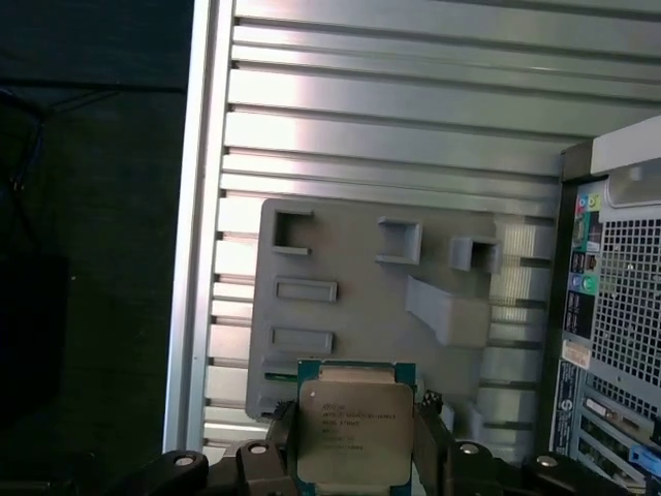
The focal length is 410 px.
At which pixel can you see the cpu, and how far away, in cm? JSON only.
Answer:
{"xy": [351, 422], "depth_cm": 15.2}

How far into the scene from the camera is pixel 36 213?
3.827ft

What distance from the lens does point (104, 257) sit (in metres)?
1.170

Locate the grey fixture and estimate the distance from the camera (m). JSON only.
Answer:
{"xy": [357, 310], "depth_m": 0.380}

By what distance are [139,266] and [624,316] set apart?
3.800ft

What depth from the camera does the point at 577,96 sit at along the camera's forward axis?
0.378m

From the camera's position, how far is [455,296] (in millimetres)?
251

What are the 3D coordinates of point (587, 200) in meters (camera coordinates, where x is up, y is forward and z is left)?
(0.046, 0.351, -0.223)

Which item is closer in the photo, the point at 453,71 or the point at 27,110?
the point at 453,71

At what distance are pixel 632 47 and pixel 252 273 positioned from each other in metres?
0.411

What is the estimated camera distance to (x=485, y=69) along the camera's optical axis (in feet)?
1.237

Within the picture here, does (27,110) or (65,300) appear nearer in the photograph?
(27,110)

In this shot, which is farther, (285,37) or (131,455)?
(131,455)

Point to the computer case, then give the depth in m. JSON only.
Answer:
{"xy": [620, 310], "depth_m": 0.302}

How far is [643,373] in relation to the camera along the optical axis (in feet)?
0.905

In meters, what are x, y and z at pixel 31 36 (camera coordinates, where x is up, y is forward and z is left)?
(0.624, 1.166, 0.857)

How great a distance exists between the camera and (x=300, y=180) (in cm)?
38.1

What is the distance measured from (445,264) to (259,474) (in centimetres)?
31.2

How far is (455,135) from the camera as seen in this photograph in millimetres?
379

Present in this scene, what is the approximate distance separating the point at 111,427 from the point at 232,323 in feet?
3.506
